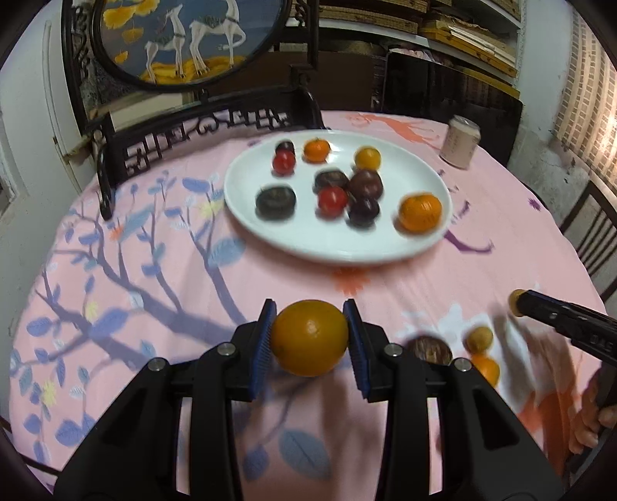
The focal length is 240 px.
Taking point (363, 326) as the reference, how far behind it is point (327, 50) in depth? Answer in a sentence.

How much farther point (327, 50) is than point (363, 326) from the camera: 74.7cm.

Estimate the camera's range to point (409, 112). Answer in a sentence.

From the viewpoint of this photo, point (409, 112) is 202.4cm away.

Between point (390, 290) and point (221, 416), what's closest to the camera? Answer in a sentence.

For point (390, 290) versus point (221, 416), closer to the camera is point (221, 416).

